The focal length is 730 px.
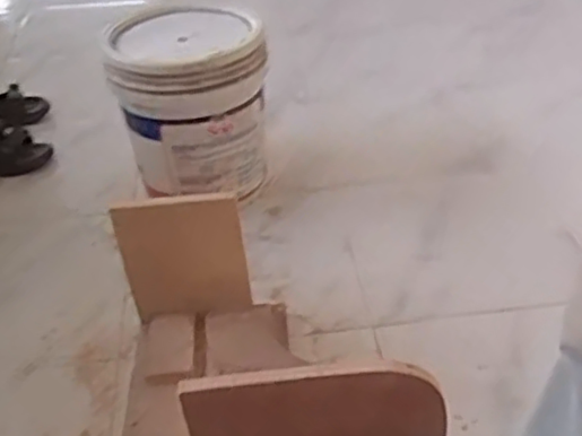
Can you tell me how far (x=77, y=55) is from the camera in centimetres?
189.9

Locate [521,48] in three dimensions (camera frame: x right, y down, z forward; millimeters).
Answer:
(648, -477, 2040)

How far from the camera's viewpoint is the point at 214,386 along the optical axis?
79.7 cm

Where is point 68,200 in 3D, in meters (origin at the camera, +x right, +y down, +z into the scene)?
(-0.456, -0.035, 1.504)

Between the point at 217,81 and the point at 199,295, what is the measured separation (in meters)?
0.38

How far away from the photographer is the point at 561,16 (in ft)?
6.99

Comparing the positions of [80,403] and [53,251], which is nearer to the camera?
[80,403]

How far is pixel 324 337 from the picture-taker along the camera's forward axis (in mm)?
1151

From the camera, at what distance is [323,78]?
77.58 inches

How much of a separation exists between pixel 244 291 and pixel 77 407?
0.30 metres

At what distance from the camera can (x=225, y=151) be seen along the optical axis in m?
1.35

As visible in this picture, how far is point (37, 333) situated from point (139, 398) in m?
0.25

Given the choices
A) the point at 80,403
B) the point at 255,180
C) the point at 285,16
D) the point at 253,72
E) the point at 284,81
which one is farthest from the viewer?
the point at 285,16

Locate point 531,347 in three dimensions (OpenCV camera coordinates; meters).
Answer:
(0.369, 0.198, 1.093)

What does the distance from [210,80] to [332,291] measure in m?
0.42

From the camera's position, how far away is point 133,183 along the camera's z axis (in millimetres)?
1541

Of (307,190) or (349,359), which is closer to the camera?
(349,359)

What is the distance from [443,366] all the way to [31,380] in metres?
0.63

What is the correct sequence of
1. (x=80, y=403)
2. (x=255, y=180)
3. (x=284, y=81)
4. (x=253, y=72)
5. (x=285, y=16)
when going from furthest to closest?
(x=285, y=16) → (x=284, y=81) → (x=255, y=180) → (x=253, y=72) → (x=80, y=403)

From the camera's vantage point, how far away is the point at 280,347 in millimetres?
1119

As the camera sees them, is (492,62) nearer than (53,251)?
No

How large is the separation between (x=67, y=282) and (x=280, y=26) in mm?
1214

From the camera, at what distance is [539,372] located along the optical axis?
3.469ft
